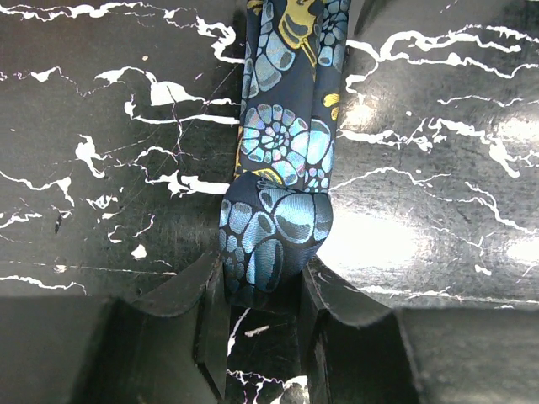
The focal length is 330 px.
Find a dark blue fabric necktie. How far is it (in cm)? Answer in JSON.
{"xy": [275, 220], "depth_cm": 10.6}
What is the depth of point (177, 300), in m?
0.079
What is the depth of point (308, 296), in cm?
8.4
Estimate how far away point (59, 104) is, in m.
0.161
